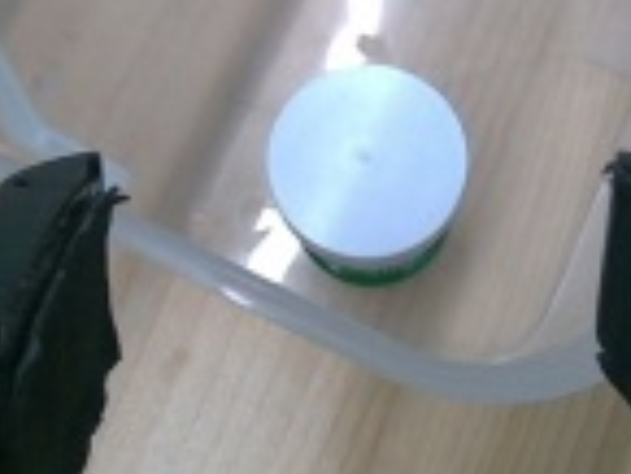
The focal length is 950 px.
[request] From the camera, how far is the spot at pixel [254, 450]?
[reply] Estimated at 235 mm.
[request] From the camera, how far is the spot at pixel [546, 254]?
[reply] Estimated at 238 mm.
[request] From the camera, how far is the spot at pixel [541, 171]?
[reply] Estimated at 242 mm.
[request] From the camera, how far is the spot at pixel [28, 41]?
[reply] Estimated at 257 mm.
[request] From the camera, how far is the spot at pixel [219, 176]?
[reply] Estimated at 247 mm.
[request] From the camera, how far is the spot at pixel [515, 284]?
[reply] Estimated at 237 mm.
